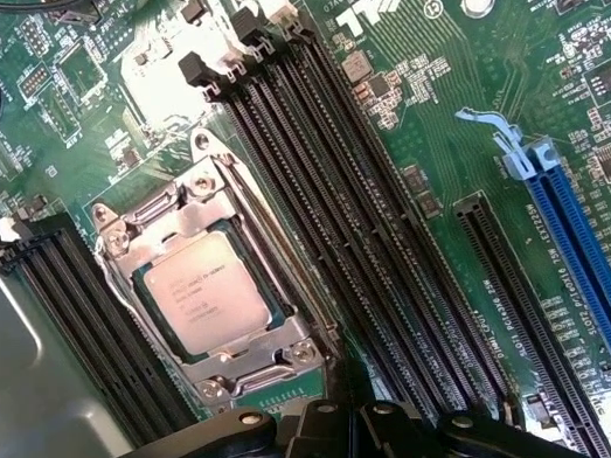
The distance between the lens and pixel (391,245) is 14.3 centimeters.
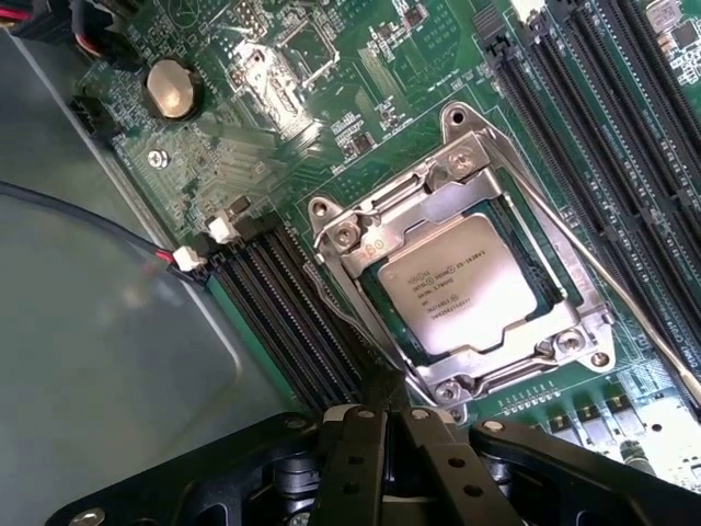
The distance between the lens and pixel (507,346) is 14.7 centimeters.
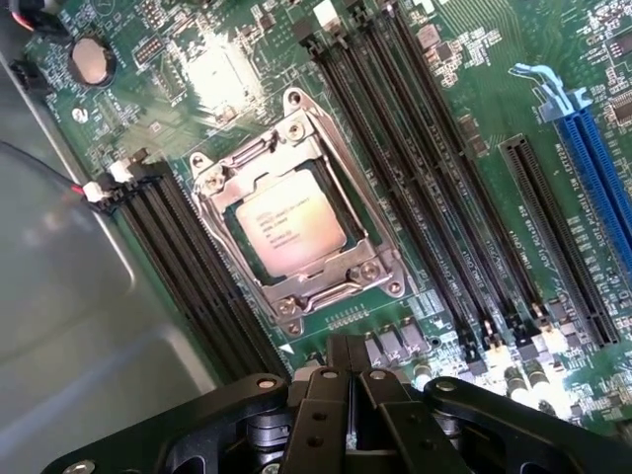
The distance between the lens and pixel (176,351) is 21.5 centimeters.
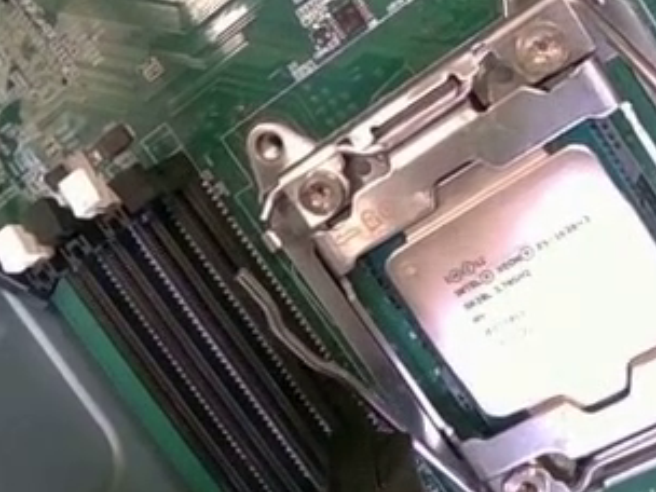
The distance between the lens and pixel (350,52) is 15.4 centimeters.
